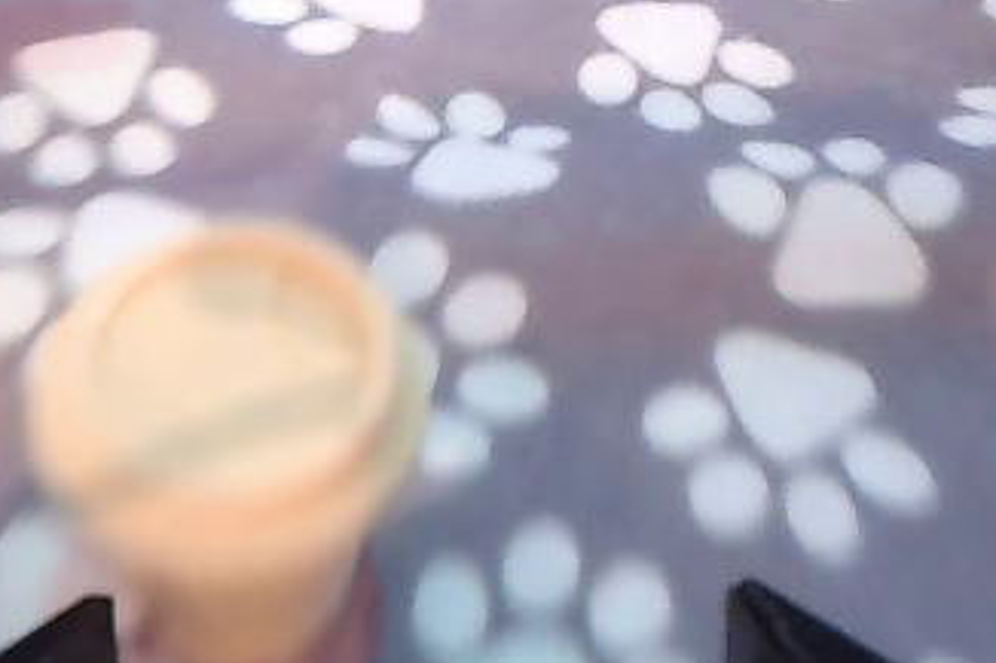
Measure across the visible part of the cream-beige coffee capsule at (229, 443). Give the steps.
True span ≈ 3.5 cm
Edges: (94, 546), (399, 315)
Apparent span = √((399 − 94)² + (546 − 315)²) = 383 px
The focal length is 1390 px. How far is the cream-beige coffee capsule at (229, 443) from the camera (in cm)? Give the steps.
Distance = focal length × true span / apparent span = 1390 × 3.5 / 383 = 12.7 cm
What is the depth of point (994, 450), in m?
0.172
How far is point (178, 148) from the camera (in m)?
0.199
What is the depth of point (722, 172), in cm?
19.7
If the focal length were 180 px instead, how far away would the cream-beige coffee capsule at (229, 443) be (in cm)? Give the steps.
Distance = focal length × true span / apparent span = 180 × 3.5 / 383 = 1.6 cm
